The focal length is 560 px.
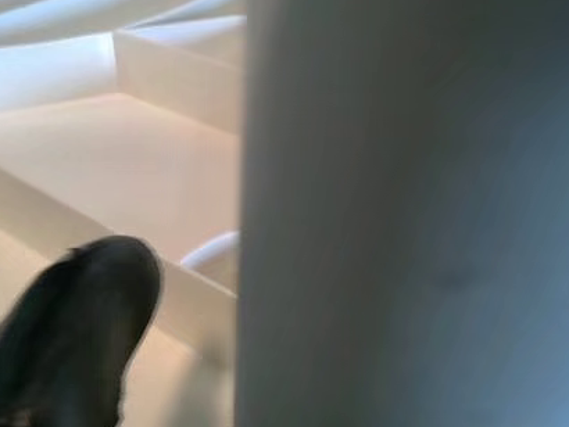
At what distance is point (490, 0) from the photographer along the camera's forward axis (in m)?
0.04

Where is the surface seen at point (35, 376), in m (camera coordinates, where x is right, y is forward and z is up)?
(-0.028, 0.062, -0.018)

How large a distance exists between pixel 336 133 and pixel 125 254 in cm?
4.6

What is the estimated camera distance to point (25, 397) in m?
0.06

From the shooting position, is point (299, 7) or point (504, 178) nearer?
point (504, 178)

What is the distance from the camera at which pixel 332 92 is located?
0.06m

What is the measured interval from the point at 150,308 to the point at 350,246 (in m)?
0.05

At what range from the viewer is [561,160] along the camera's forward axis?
0.159ft

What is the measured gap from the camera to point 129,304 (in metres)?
0.08

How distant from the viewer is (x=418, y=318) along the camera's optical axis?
0.184 ft

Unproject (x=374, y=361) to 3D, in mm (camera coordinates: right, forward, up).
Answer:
(9, 59, -15)

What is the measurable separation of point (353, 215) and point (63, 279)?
1.69 inches

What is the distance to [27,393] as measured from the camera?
6.0 centimetres

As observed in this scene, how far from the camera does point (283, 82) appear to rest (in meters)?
0.07

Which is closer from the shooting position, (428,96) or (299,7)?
(428,96)

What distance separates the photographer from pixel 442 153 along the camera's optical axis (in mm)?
47

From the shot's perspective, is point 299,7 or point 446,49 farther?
point 299,7

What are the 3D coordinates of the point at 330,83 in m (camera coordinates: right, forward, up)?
(0.005, 0.057, 0.013)
